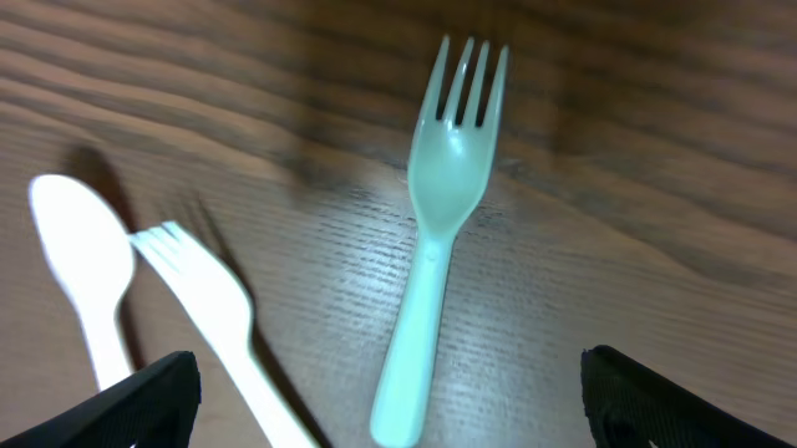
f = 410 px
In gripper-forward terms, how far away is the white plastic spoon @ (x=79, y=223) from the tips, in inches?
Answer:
approx. 2.7 inches
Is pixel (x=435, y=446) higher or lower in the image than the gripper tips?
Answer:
lower
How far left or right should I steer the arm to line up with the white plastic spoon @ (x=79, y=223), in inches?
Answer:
left by 4.9 inches
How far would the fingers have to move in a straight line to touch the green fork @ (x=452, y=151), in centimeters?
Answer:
approx. 6.7 centimeters
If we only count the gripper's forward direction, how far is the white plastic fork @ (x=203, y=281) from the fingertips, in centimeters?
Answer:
approx. 6.1 centimeters
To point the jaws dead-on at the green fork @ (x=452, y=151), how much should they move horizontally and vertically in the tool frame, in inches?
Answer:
right by 0.7 inches and up by 1.5 inches
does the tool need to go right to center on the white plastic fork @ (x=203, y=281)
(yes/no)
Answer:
no
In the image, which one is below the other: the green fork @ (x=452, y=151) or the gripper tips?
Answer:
the gripper tips
